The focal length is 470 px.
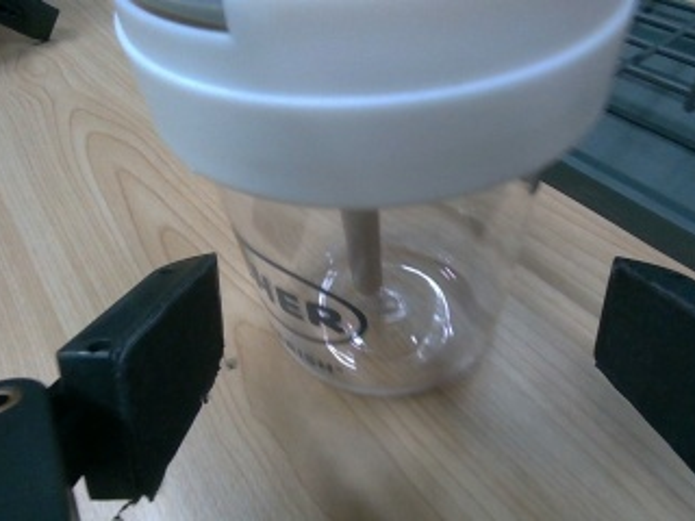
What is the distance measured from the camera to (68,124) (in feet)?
0.81

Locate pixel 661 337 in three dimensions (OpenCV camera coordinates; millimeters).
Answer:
(51, 13, 74)

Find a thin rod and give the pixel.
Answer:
[363,248]

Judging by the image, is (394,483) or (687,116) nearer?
(394,483)

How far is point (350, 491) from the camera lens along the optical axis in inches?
4.78

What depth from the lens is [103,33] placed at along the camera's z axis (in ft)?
1.04

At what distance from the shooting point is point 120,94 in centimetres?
26.2

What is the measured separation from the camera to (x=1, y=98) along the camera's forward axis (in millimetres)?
269

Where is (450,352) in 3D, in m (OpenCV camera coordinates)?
(0.030, 0.026, 0.134)

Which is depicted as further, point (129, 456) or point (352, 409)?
point (352, 409)

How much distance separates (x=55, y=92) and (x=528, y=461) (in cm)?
29.7

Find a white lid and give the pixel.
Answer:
[370, 83]

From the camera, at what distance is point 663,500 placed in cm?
11.4

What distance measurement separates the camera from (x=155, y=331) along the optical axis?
69mm

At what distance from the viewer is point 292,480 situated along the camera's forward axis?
0.12 metres

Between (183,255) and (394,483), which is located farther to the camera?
(183,255)

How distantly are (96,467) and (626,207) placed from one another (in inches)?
6.81

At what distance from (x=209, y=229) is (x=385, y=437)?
106 millimetres

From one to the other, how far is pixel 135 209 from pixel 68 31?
0.21 metres
